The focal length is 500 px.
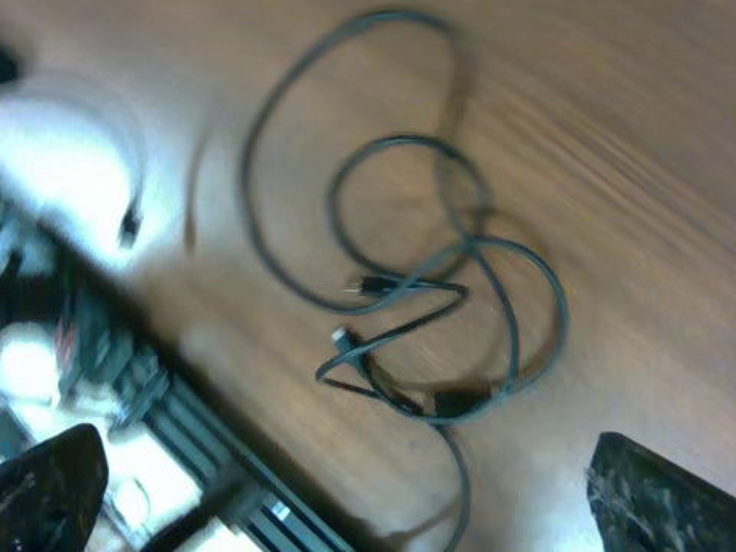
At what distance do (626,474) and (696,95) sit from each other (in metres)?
0.351

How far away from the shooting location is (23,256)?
17.94 inches

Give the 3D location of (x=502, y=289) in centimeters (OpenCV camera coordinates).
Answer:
(10.0, 1.0, 37.4)

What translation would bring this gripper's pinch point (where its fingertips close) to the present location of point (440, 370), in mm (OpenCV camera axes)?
(59, 38, 293)

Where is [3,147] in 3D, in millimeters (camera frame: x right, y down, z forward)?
(-380, -134, 502)

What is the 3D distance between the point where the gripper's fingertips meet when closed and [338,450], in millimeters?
334

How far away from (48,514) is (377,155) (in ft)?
1.166

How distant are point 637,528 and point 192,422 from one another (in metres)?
0.401

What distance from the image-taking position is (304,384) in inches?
16.43

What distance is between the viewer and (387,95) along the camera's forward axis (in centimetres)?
39.8

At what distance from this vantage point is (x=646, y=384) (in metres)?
0.352

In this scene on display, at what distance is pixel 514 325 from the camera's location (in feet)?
1.222

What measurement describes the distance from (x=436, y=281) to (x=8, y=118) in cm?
47.3

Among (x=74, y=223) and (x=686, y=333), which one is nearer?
(x=686, y=333)

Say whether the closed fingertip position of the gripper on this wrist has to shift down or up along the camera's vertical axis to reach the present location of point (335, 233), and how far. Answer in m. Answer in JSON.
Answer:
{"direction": "up", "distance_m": 0.069}

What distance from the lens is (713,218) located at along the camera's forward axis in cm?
34.1

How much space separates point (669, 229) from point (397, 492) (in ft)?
0.918

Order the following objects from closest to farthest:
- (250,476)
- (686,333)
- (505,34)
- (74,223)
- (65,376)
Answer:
(686,333) < (505,34) < (250,476) < (65,376) < (74,223)

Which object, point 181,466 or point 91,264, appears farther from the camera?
point 91,264

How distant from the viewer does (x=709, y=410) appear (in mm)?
342

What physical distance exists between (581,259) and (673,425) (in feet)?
0.422

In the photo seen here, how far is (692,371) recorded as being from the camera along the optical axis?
1.129 ft

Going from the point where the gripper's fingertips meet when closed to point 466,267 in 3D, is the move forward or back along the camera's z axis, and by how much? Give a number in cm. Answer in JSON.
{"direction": "forward", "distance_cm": 28.8}

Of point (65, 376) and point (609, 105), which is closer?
point (609, 105)

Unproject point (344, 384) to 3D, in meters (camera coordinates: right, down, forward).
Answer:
(-0.020, 0.088, 0.408)

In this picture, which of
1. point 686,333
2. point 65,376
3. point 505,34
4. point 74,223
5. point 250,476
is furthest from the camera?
point 74,223

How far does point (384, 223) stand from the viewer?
39.9 cm
